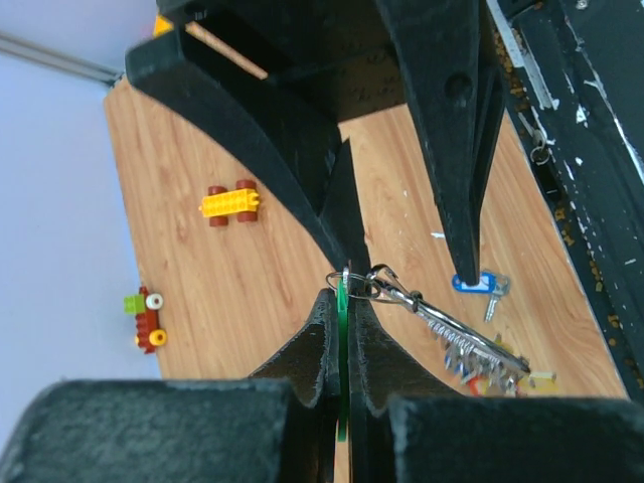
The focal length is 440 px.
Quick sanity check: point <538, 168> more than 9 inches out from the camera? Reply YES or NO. YES
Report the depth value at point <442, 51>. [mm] roughly 108 millimetres
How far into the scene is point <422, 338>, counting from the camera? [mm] roughly 500 millimetres
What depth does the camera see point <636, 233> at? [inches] roughly 14.8 inches
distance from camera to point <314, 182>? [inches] roughly 6.5 inches
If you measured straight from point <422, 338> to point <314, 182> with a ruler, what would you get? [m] roughly 0.381 metres
